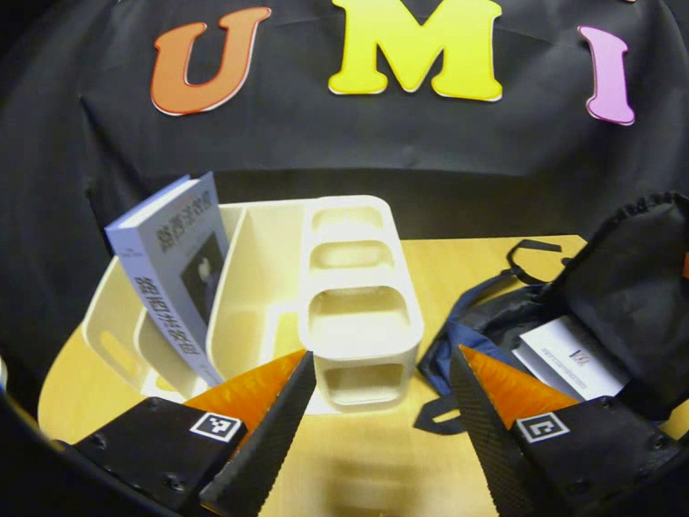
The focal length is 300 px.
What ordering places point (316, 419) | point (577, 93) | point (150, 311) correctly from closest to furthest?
point (150, 311) → point (316, 419) → point (577, 93)

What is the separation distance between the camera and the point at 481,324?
0.319m

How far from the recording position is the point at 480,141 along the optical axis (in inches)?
18.28

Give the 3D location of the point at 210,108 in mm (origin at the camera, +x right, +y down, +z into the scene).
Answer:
(-289, -335, 466)

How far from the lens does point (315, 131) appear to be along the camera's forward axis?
482 millimetres

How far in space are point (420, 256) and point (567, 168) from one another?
1.288 feet

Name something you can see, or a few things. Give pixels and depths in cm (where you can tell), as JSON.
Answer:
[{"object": "cream bookshelf", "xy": [314, 295], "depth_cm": 24.3}, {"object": "wooden table", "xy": [359, 469]}, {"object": "dark blue schoolbag", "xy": [640, 295]}, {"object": "white book", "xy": [572, 355], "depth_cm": 24.8}]

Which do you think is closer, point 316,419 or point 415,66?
point 316,419

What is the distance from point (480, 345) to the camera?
0.296m

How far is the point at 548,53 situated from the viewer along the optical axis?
312mm

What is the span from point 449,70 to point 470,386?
1.789 feet

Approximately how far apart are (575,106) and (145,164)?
96.6 cm

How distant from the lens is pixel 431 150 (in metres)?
0.482

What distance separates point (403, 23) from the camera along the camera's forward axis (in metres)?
0.338

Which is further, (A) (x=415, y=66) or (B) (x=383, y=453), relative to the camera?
(A) (x=415, y=66)

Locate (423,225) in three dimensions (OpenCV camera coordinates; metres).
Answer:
(0.165, -0.078, 0.578)

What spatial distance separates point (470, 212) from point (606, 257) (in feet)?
1.139

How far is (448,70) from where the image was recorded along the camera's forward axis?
38.6 centimetres
